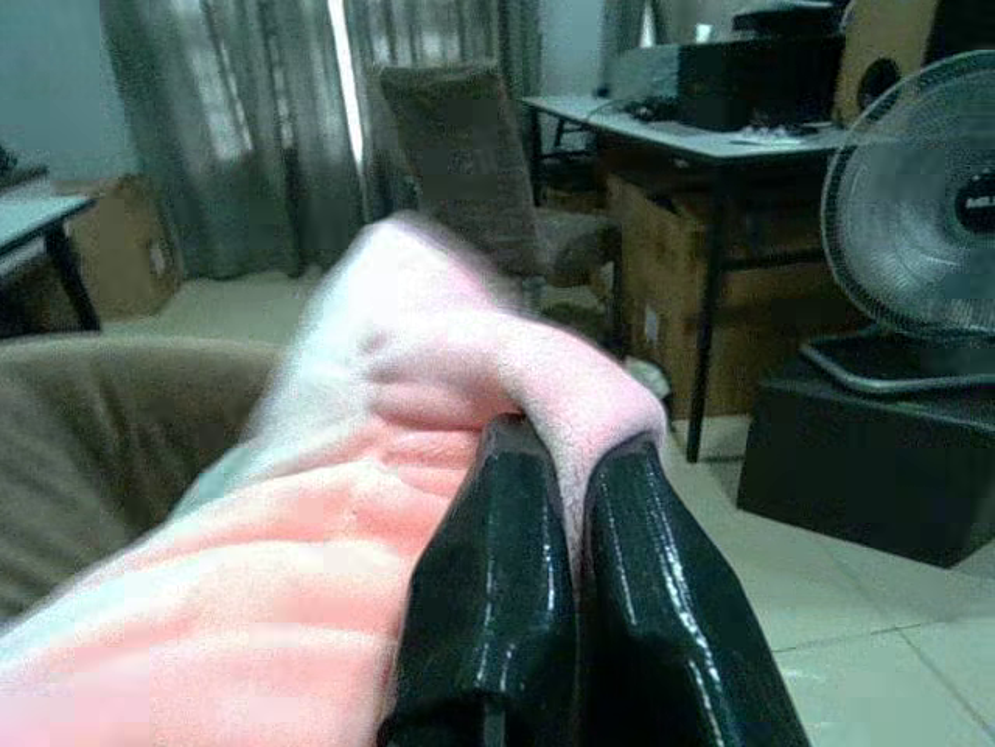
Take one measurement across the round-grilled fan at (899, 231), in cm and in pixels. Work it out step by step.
True size ≈ 48.3 cm
Edge pixels: (899, 83), (899, 391)
Size in pixels = 391 − 83 = 308 px
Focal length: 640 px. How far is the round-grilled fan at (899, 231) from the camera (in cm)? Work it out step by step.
Distance from the camera = focal length × true size ÷ size in pixels = 640 × 48.3 ÷ 308 = 100.4 cm
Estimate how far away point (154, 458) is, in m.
0.606
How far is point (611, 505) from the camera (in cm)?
6.9
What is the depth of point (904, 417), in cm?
101.7
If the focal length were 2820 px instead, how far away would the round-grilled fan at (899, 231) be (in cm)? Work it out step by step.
Distance from the camera = focal length × true size ÷ size in pixels = 2820 × 48.3 ÷ 308 = 442.2 cm
